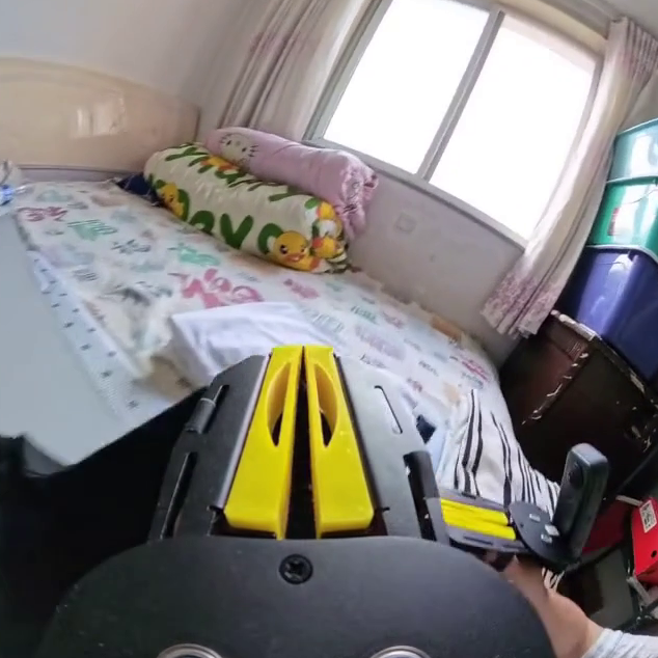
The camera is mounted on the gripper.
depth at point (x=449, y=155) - 5.5 feet
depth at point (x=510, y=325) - 4.7 feet
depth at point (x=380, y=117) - 5.9 feet
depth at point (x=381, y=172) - 5.5 feet
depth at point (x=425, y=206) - 5.3 feet
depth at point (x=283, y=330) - 1.9 feet
